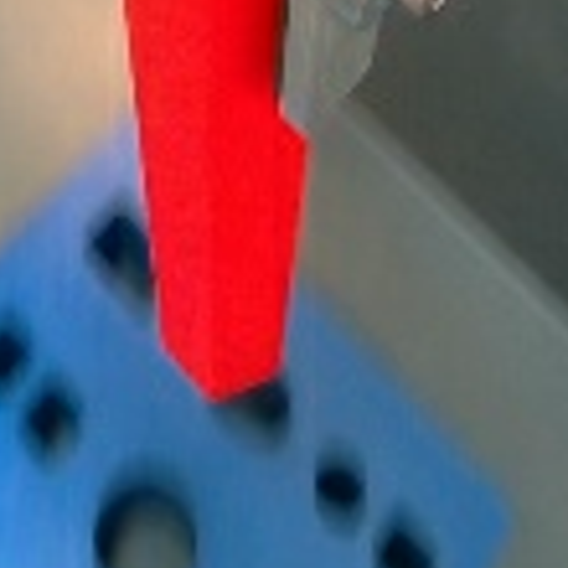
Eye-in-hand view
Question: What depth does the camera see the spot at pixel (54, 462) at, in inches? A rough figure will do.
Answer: roughly 14 in

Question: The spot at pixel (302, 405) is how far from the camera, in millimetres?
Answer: roughly 366 mm

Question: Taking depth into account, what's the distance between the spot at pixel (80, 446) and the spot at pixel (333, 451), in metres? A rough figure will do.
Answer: roughly 0.11 m

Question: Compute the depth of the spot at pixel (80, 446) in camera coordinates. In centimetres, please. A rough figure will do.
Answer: roughly 35 cm

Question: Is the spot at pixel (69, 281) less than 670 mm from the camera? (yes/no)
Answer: yes

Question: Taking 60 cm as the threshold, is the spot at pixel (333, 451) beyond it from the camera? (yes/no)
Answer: no

